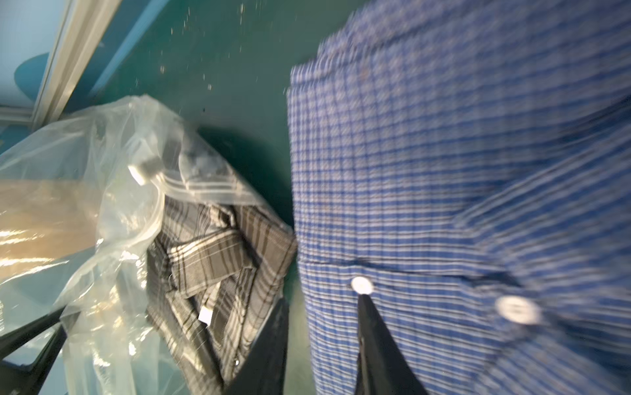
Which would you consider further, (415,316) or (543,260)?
(415,316)

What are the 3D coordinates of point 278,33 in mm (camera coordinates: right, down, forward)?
(-32, -131, 196)

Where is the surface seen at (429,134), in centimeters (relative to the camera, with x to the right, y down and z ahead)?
(6.1, -2.8, 11.7)

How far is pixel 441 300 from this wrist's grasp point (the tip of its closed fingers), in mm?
70

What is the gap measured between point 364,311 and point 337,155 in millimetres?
90

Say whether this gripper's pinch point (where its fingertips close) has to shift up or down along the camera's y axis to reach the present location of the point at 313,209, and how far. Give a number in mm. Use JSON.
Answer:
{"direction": "up", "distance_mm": 39}

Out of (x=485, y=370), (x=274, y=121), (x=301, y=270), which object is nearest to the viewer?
(x=485, y=370)

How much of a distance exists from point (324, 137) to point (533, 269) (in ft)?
0.404

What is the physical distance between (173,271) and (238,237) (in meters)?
0.117

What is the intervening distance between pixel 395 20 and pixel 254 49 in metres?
0.144

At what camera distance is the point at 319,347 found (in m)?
0.169

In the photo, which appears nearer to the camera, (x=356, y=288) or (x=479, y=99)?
(x=479, y=99)

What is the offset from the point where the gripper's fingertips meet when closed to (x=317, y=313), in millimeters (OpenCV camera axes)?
(-2, 34, 71)

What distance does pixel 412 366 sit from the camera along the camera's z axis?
135 millimetres

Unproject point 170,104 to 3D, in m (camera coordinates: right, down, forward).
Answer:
(-0.205, -0.116, 0.316)

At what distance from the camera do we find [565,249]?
88 mm

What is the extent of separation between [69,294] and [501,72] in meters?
0.407

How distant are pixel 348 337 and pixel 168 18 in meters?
0.417

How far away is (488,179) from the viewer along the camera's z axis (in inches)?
4.16

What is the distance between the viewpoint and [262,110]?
8.45 inches

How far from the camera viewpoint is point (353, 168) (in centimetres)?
14.2

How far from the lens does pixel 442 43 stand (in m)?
0.109

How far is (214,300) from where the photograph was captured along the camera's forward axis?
238 millimetres

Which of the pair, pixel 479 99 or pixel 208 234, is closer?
pixel 479 99

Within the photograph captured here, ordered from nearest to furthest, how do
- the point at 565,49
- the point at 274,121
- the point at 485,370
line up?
the point at 565,49, the point at 485,370, the point at 274,121

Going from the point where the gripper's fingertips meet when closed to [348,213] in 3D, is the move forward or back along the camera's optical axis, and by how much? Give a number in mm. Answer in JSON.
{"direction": "forward", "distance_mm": 51}

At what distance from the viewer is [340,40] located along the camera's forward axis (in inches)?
5.68
